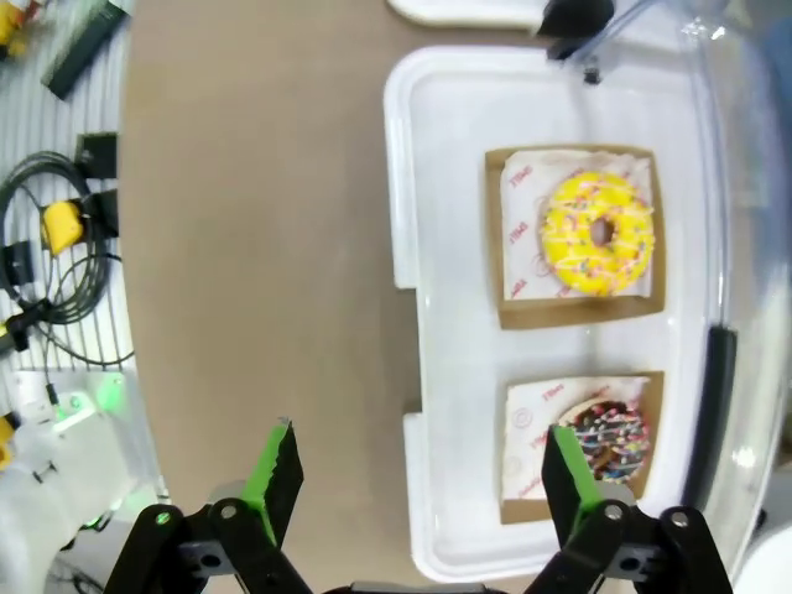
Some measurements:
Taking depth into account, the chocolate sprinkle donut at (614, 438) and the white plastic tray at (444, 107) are 30 centimetres apart.
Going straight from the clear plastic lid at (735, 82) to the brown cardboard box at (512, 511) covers 46 centimetres.
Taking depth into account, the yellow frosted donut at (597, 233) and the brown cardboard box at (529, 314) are 8 centimetres apart.
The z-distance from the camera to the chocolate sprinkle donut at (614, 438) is 33 centimetres.
